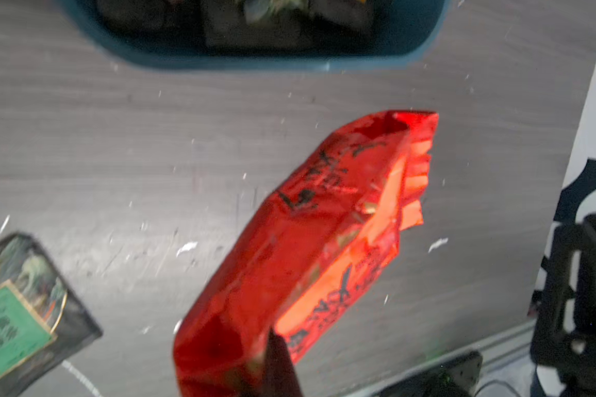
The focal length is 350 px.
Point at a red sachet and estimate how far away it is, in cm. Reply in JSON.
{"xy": [318, 243], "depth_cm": 8.1}
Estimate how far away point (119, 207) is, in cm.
22.6
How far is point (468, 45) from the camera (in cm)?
35.6
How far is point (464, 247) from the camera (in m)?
0.431
